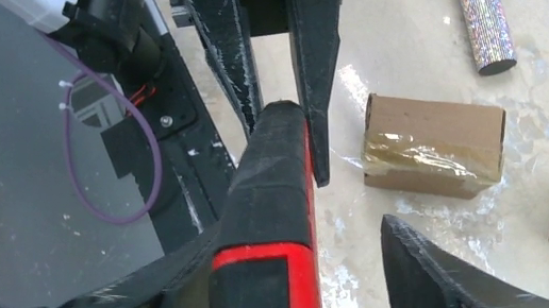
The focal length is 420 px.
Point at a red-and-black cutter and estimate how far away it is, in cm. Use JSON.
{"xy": [266, 306], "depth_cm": 5.7}
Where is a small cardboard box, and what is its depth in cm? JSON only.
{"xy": [429, 147], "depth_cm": 34.0}
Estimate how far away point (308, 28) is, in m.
0.15
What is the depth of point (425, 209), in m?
0.43
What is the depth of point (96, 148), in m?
0.50
